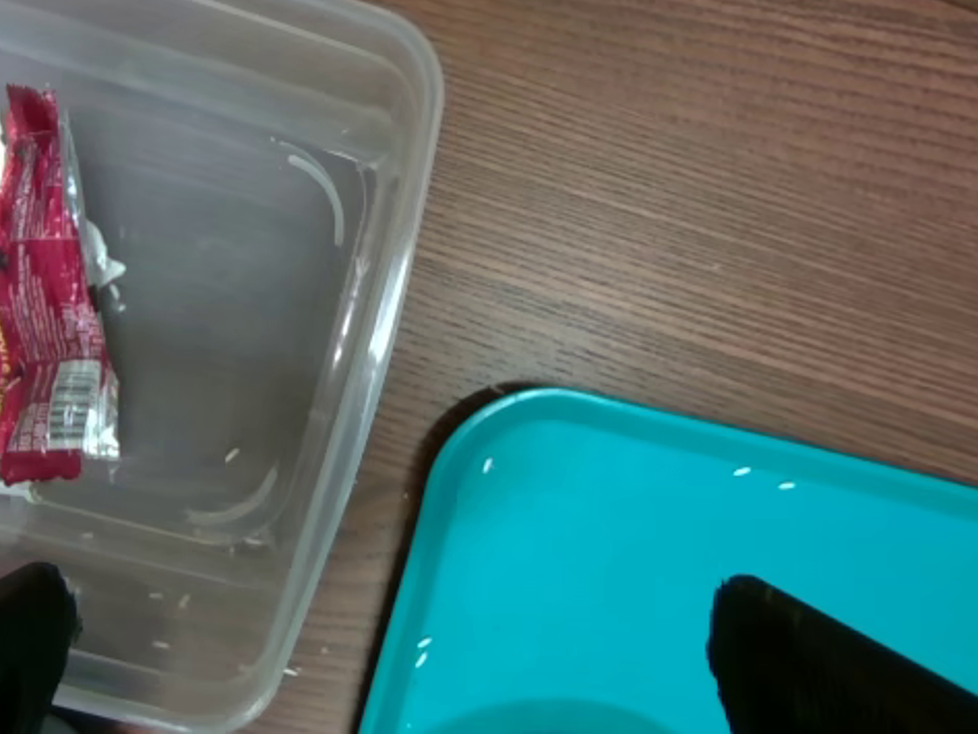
[INFO] fingertip-to-red wrapper distance: 18.3 centimetres
